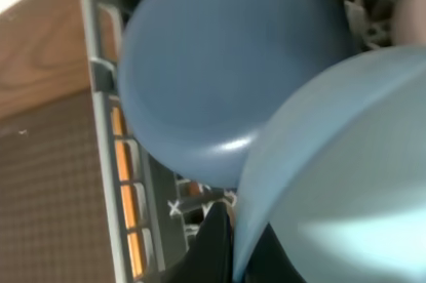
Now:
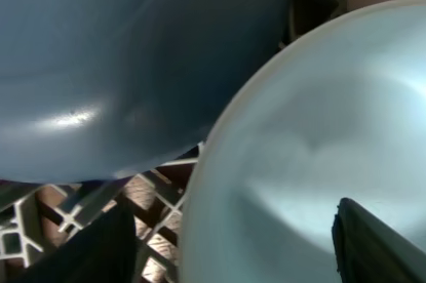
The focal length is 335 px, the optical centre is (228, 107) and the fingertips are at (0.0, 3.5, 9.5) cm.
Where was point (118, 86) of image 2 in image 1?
[246, 130]
